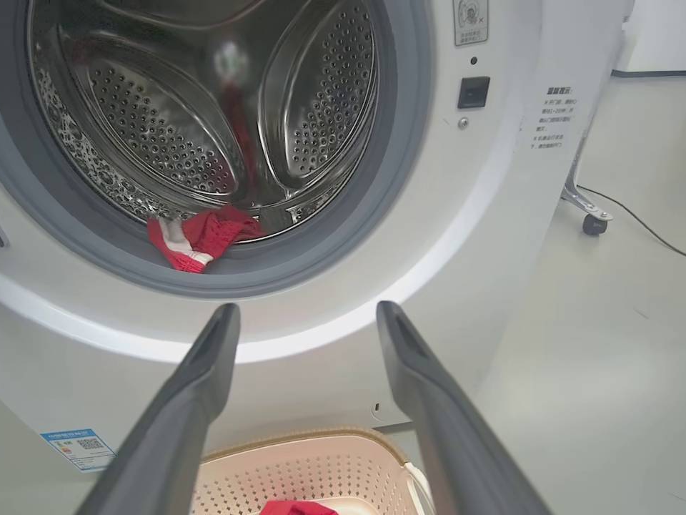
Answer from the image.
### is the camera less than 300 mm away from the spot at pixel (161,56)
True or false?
false

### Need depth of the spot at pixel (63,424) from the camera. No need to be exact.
roughly 351 mm

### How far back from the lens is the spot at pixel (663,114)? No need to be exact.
roughly 1811 mm

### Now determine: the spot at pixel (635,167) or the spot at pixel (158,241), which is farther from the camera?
the spot at pixel (635,167)

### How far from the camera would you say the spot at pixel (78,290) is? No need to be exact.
roughly 281 mm

